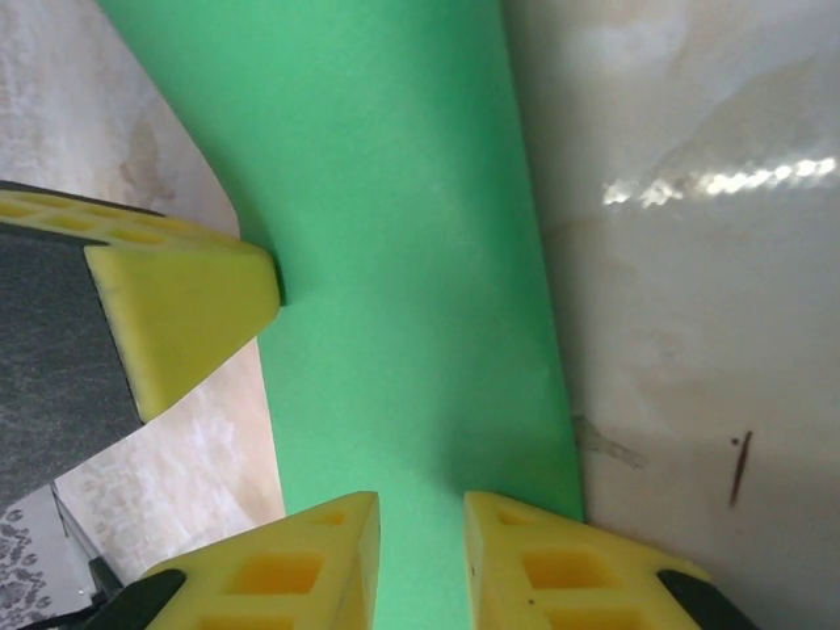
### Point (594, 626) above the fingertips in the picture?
No.

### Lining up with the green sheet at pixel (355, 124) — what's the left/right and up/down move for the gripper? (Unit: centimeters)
Shift it 1.2 centimetres to the left and 6.4 centimetres up.

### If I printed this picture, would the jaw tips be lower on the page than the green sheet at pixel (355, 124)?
Yes.

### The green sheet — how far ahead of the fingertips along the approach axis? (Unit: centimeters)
Looks like 2.7 centimetres.

